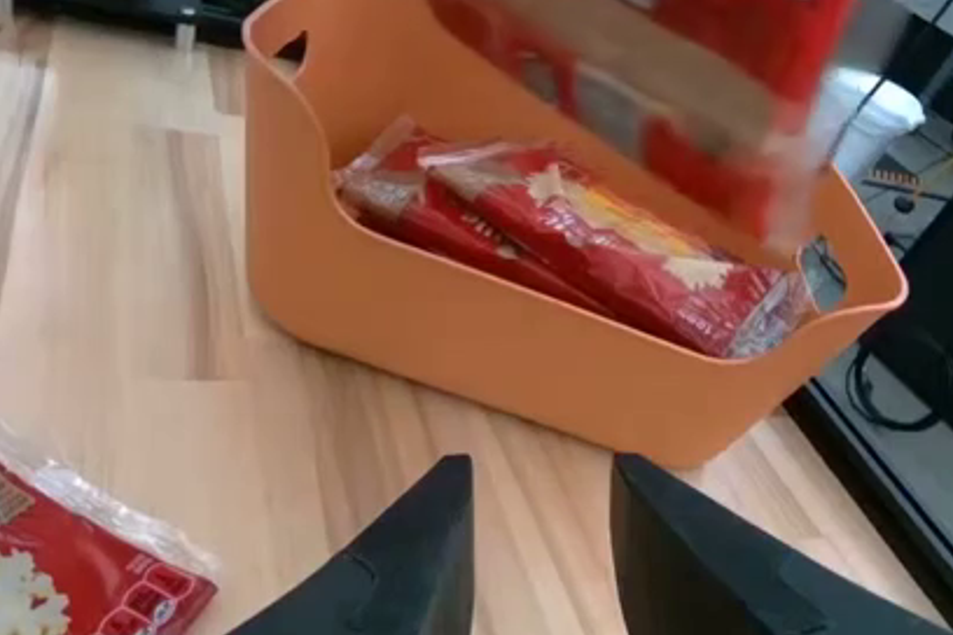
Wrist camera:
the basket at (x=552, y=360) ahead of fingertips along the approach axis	20 cm
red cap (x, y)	no red cap in this image
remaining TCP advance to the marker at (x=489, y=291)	no marker in view
